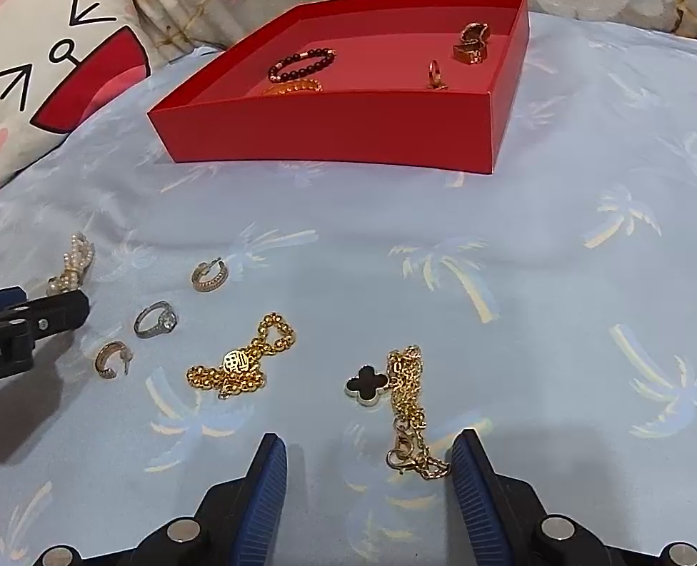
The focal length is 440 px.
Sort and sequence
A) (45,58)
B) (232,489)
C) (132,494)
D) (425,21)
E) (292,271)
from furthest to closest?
(45,58), (425,21), (292,271), (132,494), (232,489)

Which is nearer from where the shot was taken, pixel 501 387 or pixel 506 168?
pixel 501 387

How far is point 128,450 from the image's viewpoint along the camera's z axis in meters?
0.141

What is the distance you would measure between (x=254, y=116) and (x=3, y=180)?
0.466 m

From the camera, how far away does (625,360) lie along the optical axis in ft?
0.425

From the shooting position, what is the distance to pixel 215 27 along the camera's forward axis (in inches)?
22.13

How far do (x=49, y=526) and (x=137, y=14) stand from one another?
709 millimetres

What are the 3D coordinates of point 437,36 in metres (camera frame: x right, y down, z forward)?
(0.082, -0.244, 0.379)

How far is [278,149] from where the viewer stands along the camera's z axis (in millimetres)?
271

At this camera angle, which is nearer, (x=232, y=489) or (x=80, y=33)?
(x=232, y=489)

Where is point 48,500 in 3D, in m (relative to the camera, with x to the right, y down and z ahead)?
(-0.120, 0.081, 0.129)

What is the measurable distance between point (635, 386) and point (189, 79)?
360 mm

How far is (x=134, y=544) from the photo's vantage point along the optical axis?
0.113 m

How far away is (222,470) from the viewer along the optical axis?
0.130m

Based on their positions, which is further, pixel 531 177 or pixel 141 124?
pixel 141 124

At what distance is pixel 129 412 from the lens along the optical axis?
154mm

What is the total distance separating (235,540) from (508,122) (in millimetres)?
274

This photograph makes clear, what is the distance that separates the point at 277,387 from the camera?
0.150m

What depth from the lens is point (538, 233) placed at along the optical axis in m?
0.183

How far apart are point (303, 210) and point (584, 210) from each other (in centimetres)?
14.1

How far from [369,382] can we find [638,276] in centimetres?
12.0

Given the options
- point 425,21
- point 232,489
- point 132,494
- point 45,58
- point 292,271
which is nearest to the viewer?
point 232,489

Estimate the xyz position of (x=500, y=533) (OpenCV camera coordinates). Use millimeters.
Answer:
(29, 47, 71)
